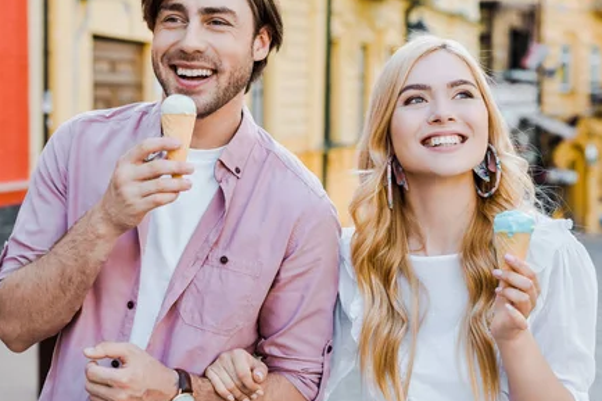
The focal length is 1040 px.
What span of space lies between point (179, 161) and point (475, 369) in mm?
929

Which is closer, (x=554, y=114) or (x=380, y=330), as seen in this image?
(x=380, y=330)

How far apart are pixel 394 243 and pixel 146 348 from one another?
731 mm

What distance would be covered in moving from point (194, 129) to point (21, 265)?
52cm

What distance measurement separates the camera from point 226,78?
242 cm

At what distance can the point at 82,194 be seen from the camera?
244 centimetres

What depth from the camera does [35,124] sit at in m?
11.0

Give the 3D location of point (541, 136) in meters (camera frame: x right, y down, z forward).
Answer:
(8.44, -2.24, 36.83)

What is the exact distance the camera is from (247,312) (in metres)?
2.38

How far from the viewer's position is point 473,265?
2624mm

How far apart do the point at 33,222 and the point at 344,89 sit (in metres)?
17.8

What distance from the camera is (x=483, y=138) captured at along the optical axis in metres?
2.65

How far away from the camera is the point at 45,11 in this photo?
11025 millimetres

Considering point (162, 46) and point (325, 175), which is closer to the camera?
point (162, 46)

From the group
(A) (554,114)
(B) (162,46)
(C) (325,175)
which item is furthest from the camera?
(A) (554,114)

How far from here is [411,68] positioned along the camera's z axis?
2676 millimetres

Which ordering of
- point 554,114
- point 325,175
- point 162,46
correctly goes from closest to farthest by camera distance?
point 162,46
point 325,175
point 554,114

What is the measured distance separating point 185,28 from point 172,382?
2.64 ft

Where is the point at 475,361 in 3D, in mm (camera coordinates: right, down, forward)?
(426, 394, 2568)

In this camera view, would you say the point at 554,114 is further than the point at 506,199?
Yes

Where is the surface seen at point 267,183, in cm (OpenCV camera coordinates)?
(-8, -4, 249)

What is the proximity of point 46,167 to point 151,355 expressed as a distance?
535mm

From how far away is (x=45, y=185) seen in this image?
2.45 meters
